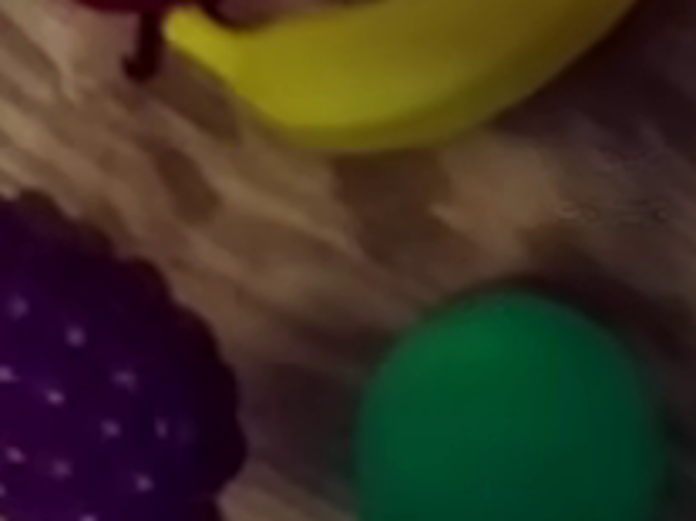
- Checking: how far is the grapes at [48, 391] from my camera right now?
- That's 28.1 cm.
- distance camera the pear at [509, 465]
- The camera is 24.0 cm from the pear at [509, 465].
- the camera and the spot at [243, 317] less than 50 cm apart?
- yes
